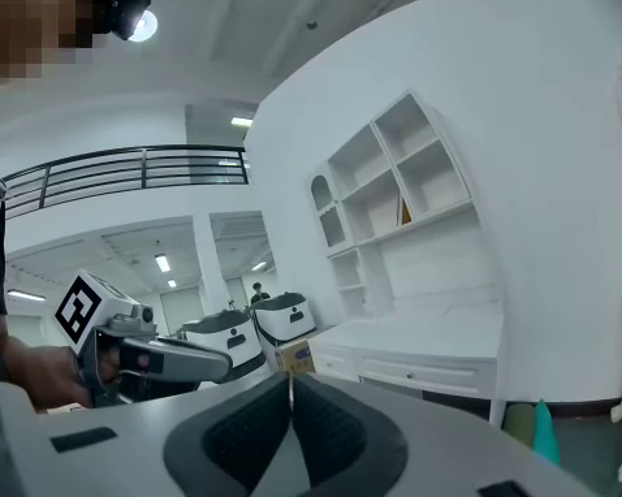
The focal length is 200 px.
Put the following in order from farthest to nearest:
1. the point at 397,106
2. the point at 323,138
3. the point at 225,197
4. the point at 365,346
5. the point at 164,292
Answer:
the point at 164,292
the point at 225,197
the point at 323,138
the point at 397,106
the point at 365,346

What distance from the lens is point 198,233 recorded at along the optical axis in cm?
229.5

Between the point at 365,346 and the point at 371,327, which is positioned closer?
the point at 365,346

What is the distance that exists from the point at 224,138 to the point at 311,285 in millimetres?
3740

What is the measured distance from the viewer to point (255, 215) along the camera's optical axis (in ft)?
9.782

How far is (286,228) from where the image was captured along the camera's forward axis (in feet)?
7.851

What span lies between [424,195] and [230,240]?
3.752m

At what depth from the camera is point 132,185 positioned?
2115 mm

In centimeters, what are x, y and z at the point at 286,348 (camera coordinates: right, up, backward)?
(-18.1, -78.6, -141.8)

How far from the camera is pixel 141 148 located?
2258 mm

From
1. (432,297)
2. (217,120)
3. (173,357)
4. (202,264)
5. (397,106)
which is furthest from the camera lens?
(217,120)

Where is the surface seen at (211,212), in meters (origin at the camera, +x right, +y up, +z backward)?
(-1.344, 0.516, -2.479)

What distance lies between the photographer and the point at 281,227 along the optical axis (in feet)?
8.134

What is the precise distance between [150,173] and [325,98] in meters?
2.574

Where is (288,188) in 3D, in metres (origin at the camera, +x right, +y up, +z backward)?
(-0.260, 0.717, -2.281)

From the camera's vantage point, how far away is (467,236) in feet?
3.133

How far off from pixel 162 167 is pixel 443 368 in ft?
11.877

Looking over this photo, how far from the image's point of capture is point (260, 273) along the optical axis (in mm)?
4925

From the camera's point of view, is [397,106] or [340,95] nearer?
[397,106]

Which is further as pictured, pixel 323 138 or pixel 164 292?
pixel 164 292

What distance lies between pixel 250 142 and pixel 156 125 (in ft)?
6.400

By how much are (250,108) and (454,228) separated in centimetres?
454.8

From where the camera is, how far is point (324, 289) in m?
1.955
